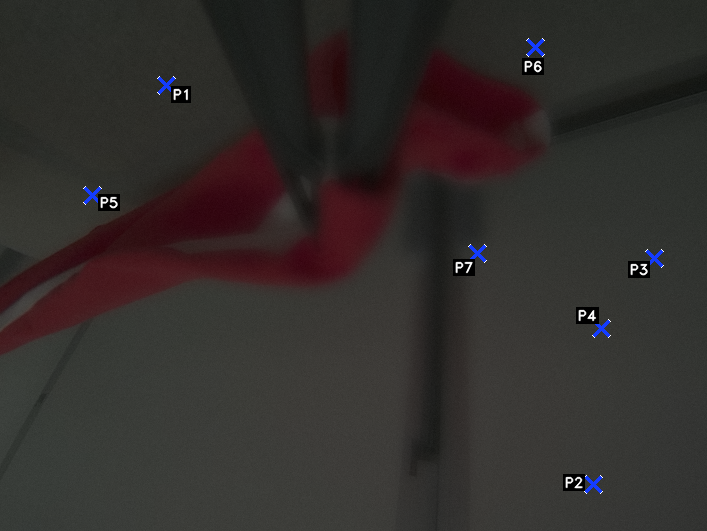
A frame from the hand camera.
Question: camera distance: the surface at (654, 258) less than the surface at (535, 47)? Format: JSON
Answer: {"result": false}

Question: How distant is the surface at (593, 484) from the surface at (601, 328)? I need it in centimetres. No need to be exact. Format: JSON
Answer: {"result_cm": 14}

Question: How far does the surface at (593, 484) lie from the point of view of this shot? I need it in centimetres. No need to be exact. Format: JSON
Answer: {"result_cm": 31}

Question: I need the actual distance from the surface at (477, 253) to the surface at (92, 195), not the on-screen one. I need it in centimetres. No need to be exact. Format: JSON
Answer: {"result_cm": 46}

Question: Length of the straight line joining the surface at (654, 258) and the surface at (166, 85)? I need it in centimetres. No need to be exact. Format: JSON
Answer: {"result_cm": 47}

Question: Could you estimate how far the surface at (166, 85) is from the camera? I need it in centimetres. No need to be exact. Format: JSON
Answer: {"result_cm": 20}

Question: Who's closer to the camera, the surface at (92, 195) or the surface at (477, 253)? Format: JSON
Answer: {"result": "surface at (92, 195)"}

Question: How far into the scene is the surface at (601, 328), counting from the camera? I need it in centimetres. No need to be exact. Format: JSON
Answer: {"result_cm": 37}

